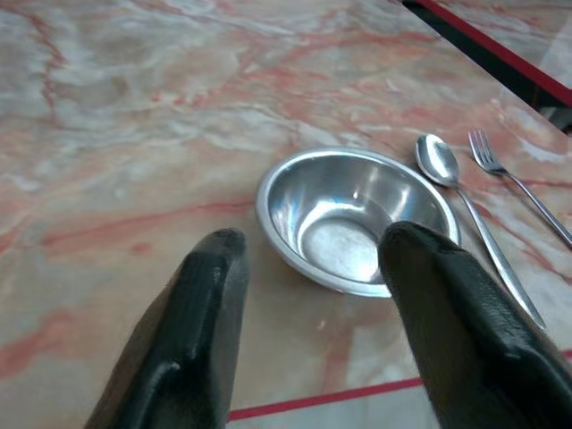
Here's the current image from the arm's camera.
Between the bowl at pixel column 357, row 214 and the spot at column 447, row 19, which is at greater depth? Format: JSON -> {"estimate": "spot at column 447, row 19"}
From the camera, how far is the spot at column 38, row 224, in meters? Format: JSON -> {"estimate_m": 0.239}
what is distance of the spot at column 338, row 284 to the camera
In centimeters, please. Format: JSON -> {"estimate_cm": 18.6}
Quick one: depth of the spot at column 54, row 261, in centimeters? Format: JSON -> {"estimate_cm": 22.1}
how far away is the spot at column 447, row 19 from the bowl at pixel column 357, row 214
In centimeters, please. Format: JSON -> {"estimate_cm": 68.8}
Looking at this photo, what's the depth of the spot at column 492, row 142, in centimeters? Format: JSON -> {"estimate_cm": 38.2}
